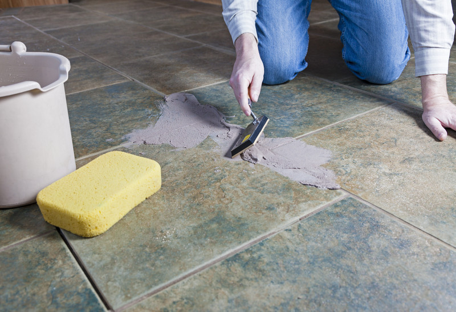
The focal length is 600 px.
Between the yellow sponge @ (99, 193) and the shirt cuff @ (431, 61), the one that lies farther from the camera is the shirt cuff.
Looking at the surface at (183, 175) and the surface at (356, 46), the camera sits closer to the surface at (183, 175).
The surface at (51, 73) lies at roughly 112.6 centimetres from the camera.
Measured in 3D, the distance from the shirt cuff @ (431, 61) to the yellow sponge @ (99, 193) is 75.6 centimetres.
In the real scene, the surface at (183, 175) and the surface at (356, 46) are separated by 63.6 centimetres, point to point.
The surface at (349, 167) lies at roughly 115.1 centimetres from the camera.
